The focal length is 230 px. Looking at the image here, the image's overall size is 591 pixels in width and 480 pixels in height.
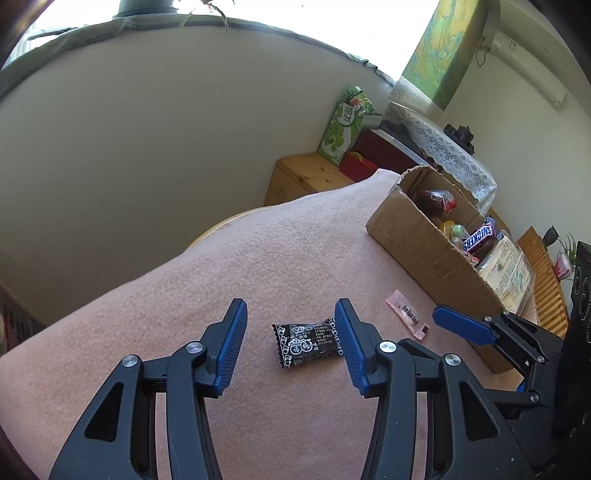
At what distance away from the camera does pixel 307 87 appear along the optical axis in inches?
22.46

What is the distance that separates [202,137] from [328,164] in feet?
1.723

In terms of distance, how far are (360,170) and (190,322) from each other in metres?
0.794

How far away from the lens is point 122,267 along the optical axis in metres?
0.543

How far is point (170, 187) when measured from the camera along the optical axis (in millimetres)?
511

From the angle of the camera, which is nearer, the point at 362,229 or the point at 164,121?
the point at 362,229

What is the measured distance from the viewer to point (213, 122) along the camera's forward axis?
1.526ft

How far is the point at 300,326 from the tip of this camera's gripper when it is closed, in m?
0.021

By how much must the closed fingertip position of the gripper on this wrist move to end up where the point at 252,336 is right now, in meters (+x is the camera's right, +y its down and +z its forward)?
(-0.024, 0.023, 0.003)

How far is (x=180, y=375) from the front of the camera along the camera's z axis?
60 mm

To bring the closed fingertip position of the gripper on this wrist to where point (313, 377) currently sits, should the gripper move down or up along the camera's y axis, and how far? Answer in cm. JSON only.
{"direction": "down", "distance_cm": 5.0}

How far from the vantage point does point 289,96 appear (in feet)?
1.848

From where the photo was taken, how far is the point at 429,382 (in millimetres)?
62

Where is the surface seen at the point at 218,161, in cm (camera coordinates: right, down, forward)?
(-19.9, -23.0, 57.3)

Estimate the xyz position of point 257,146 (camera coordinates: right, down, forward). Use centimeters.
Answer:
(-10.3, -29.7, 63.6)

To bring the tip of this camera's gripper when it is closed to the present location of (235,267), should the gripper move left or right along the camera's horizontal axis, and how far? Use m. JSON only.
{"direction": "left", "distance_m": 0.040}

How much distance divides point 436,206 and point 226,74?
0.486 meters

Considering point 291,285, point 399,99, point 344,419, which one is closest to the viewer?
point 344,419

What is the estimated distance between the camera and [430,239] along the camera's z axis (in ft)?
0.558

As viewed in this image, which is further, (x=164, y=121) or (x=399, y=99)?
(x=399, y=99)

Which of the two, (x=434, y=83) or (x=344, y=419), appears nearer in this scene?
(x=344, y=419)

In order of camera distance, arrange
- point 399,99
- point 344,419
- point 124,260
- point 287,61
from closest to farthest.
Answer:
point 344,419, point 287,61, point 124,260, point 399,99

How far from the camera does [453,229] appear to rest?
0.244 m

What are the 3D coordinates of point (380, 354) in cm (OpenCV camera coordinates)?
(3.4, 4.1, 7.4)

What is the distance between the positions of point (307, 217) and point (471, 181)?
1076mm

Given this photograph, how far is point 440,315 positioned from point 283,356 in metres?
0.123

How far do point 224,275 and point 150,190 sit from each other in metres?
0.460
